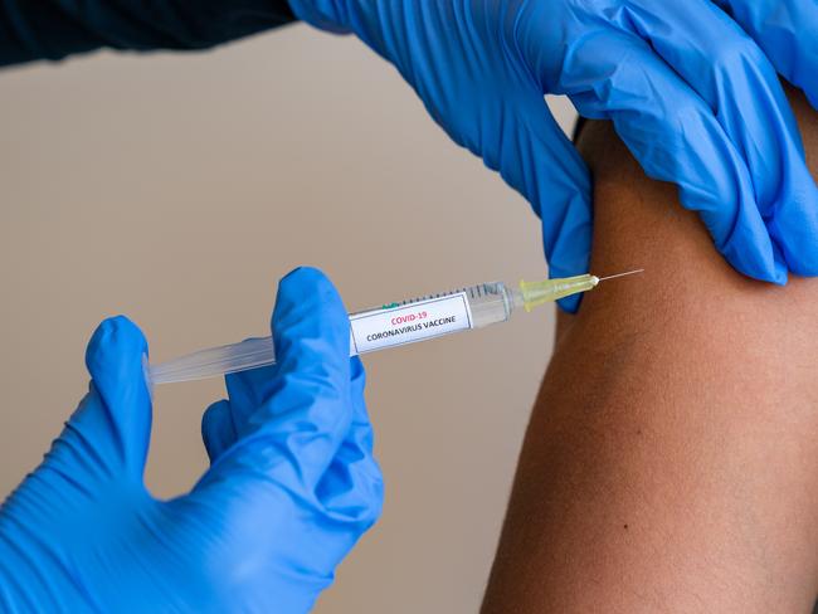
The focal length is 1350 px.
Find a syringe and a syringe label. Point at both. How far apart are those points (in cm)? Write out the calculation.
Syringe: at (389, 326), depth ≈ 35.9 cm
Syringe label: at (409, 322), depth ≈ 35.8 cm
Gap in the image plane ≈ 0.5 cm
Depth gap = 35.9 - 35.8 = 0.1 cm
Distance = sqrt(gap in the image plane^2 + depth gap^2) = sqrt(0.5^2 + 0.1^2) = 0.5 cm
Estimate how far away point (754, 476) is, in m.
0.35
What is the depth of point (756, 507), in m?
0.34
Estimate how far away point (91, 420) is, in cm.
35.3
